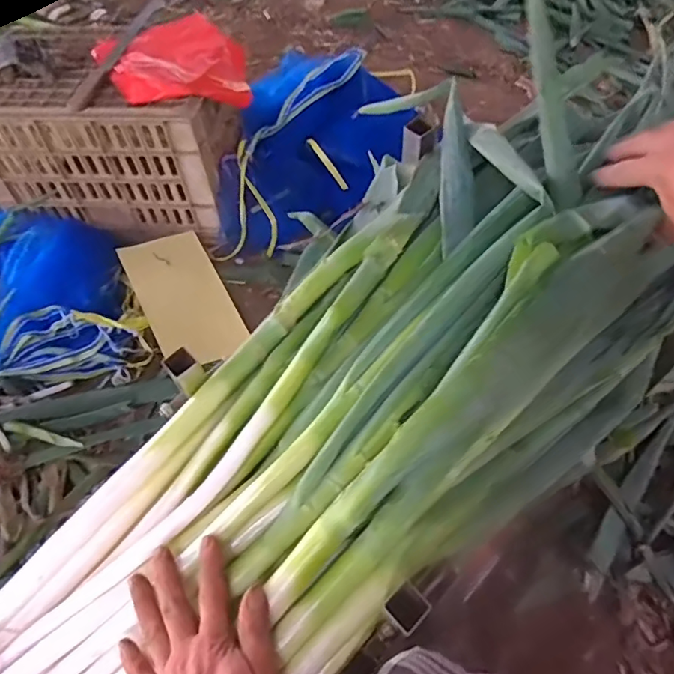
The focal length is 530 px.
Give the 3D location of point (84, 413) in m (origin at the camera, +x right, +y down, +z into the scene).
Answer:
(-0.424, 0.128, 0.888)

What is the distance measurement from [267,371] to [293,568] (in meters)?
0.180

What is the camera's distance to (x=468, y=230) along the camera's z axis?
1.654ft

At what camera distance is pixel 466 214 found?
51.2cm

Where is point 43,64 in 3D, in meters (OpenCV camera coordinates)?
(-0.557, -0.517, 0.994)

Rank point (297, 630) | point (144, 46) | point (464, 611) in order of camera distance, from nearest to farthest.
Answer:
point (297, 630), point (464, 611), point (144, 46)

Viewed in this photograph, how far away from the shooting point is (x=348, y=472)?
0.444m

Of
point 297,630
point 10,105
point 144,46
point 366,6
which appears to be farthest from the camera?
point 366,6

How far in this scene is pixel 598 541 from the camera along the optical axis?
2.508 ft

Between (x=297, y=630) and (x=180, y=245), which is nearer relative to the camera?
(x=297, y=630)

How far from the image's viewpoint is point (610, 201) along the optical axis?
0.426m

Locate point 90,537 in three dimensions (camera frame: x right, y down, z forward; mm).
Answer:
(-220, 178, 472)

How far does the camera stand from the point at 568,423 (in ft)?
1.482

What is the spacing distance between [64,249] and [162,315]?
0.271 meters

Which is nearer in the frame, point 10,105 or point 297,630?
point 297,630

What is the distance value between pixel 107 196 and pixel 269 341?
0.735 metres

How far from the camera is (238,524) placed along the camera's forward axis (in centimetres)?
45.5

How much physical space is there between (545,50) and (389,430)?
355 mm

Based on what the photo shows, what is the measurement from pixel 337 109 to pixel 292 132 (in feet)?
0.429

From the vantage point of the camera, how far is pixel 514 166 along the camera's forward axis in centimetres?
48.6

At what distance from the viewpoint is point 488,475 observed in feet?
1.462

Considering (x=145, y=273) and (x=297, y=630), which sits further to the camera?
(x=145, y=273)

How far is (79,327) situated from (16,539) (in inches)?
13.91
